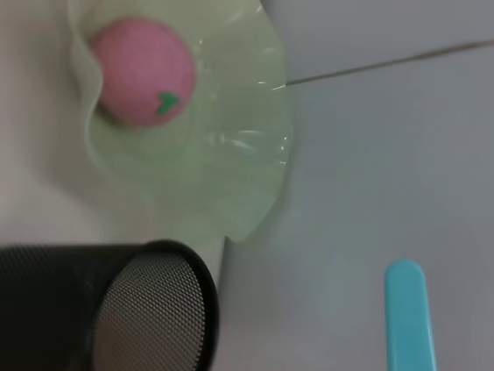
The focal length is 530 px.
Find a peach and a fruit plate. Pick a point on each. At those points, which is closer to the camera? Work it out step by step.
Peach: at (142, 71), depth ≈ 31.0 cm
Fruit plate: at (229, 165), depth ≈ 41.9 cm
Depths: 31.0 < 41.9
Closer to the camera: peach
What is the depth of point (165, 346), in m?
0.27
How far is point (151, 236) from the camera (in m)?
0.38
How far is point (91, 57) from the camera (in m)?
0.27
